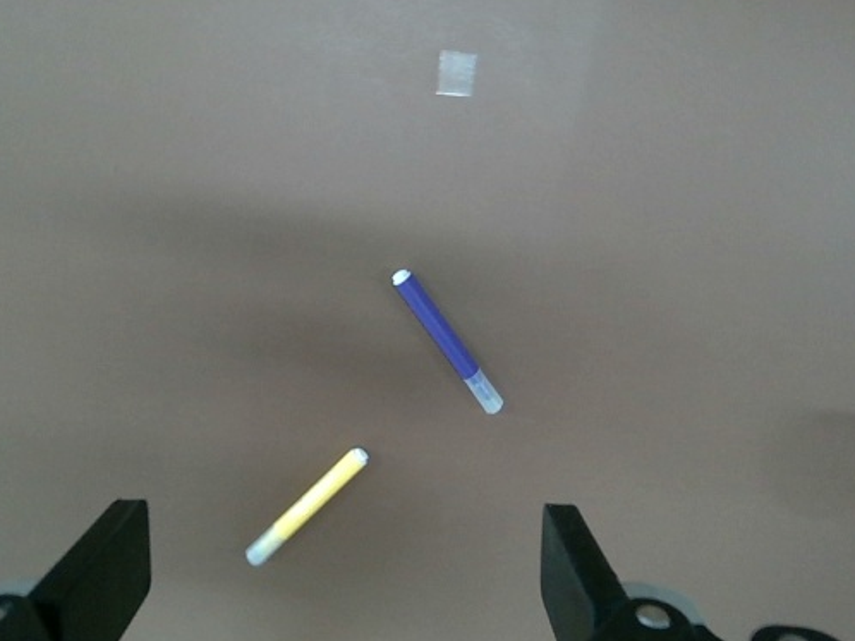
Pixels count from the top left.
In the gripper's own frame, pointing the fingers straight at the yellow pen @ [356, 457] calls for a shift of 1.7 cm to the left and 11.8 cm down.
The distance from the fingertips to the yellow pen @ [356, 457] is 36.8 cm.
